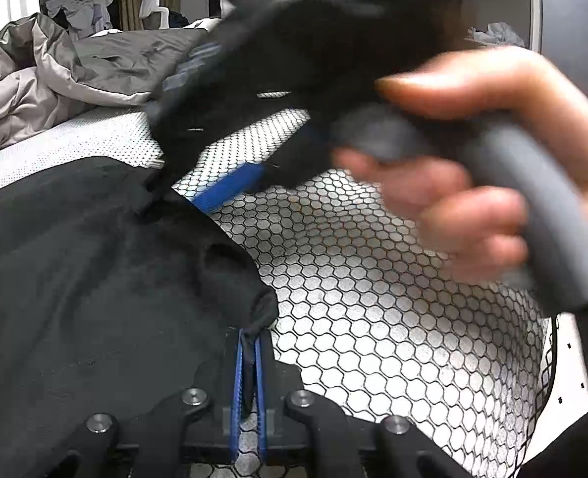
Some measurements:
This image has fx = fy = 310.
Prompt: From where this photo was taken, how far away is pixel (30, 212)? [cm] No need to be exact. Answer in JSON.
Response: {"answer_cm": 15}

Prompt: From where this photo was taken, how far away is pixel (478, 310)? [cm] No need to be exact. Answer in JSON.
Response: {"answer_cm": 16}

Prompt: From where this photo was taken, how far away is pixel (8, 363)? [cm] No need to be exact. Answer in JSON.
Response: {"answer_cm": 9}

